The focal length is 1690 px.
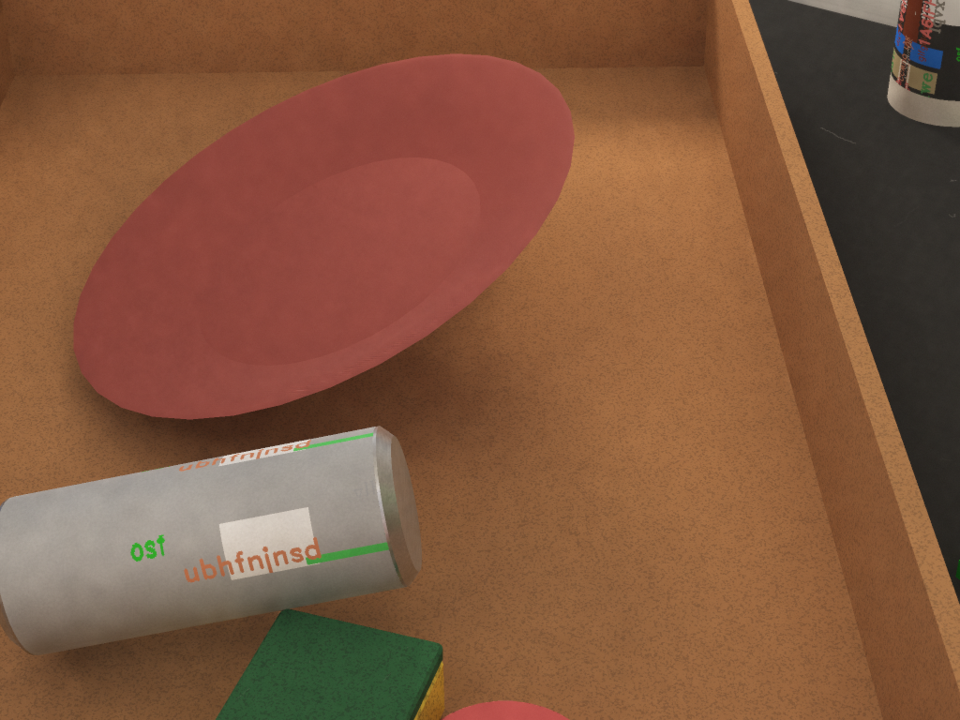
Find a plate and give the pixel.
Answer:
[323,236]

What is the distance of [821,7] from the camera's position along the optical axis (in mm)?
1192

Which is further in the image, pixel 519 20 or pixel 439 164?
pixel 519 20

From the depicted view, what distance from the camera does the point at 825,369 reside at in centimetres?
63.0

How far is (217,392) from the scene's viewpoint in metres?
0.659

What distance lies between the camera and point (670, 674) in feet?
1.855

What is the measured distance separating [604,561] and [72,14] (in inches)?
19.08

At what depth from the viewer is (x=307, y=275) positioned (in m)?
0.714

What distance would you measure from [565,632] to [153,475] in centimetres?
15.0

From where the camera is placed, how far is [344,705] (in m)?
0.515

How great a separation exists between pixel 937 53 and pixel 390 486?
0.471m

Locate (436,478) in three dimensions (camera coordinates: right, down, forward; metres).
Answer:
(-0.017, 0.046, 0.650)

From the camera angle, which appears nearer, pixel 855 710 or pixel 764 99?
pixel 855 710

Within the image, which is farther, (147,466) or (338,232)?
(338,232)

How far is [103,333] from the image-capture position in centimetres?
71.4

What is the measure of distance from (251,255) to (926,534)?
34.5 centimetres

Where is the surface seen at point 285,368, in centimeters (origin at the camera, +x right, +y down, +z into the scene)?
(-7.7, 0.4, 66.7)

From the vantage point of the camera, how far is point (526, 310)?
745 millimetres
